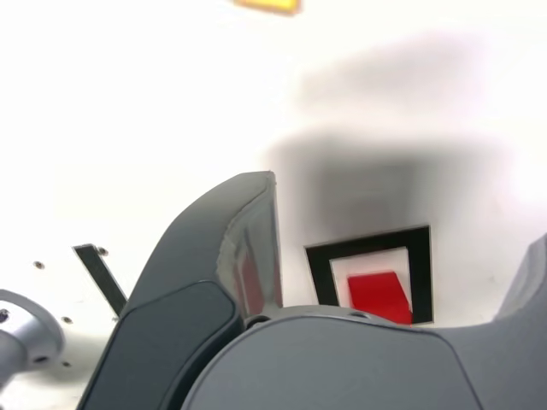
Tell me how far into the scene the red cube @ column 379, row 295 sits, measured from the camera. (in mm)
Roughly 253 mm from the viewpoint.
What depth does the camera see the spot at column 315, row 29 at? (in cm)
Maybe 19.5 cm.
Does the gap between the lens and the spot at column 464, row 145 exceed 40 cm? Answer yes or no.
No.
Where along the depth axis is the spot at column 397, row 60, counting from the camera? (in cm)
About 20.1 cm from the camera.
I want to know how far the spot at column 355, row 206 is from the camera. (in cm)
Somewhere near 24.9 cm.
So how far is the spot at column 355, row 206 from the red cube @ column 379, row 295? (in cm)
That's roughly 7.0 cm.
